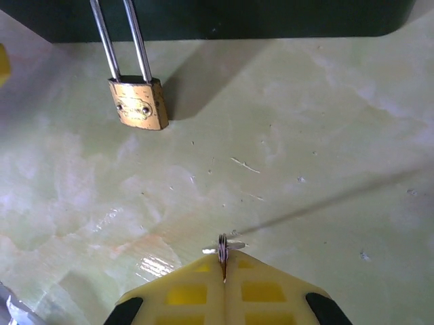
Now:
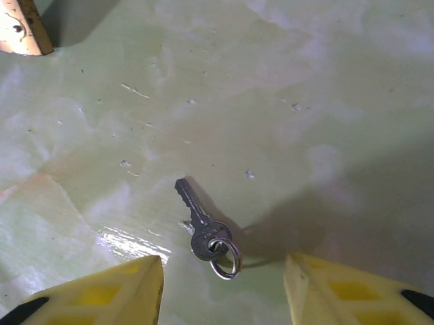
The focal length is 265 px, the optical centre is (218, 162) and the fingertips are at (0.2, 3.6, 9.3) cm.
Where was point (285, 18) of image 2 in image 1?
[396, 106]
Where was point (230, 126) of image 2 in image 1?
[342, 206]
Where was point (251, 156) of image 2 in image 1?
[366, 237]
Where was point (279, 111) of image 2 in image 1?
[394, 195]
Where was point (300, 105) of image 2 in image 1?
[417, 192]
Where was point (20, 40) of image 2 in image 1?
[145, 119]
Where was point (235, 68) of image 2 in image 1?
[346, 150]
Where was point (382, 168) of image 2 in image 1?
out of view
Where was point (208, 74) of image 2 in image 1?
[318, 155]
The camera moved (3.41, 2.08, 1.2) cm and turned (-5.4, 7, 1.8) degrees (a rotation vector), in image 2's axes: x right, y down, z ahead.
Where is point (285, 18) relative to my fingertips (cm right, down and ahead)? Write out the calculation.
Same point in image 1: (396, 106)
Lens distortion: small
Without the rotation = (396, 106) rotated by (5.4, -7, -1.8) degrees = (354, 79)
Disparity in x = 354 - 285 = 69 px
Pixels from centre = 354 - 218 = 136 px
Depth = (focal length × move right - pixels from centre × move ahead) / disparity = (265 × 3.41 - 136 × 1.2) / 69 = (903.65 - 163.2) / 69 = 740.45 / 69 = 10.7 cm
Right of the camera = (x - centre x) × depth / focal length = (285 - 218) × 10.7 / 265 = 2.7 cm
Down from the camera = (y - centre y) × depth / focal length = (18 - 162) × 10.7 / 265 = -5.8 cm
Offset = (right, down, depth) - fingertips = (2.7, -5.8, 10.7) - (0.2, 3.6, 9.3) = (2.5, -9.4, 1.4) cm
Between the fingers? no
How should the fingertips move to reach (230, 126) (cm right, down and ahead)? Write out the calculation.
Same point in image 1: (342, 206)
Lens distortion: small
Without the rotation = (342, 206) rotated by (5.4, -7, -1.8) degrees = (304, 176)
Disparity in x = 304 - 230 = 74 px
Pixels from centre = 304 - 218 = 86 px
Depth = (focal length × move right - pixels from centre × move ahead) / disparity = (265 × 3.41 - 86 × 1.2) / 74 = (903.65 - 103.2) / 74 = 800.45 / 74 = 10.8 cm
Right of the camera = (x - centre x) × depth / focal length = (230 - 218) × 10.8 / 265 = 0.5 cm
Down from the camera = (y - centre y) × depth / focal length = (126 - 162) × 10.8 / 265 = -1.5 cm
Offset = (right, down, depth) - fingertips = (0.5, -1.5, 10.8) - (0.2, 3.6, 9.3) = (0.3, -5.1, 1.5) cm
Between the fingers? no
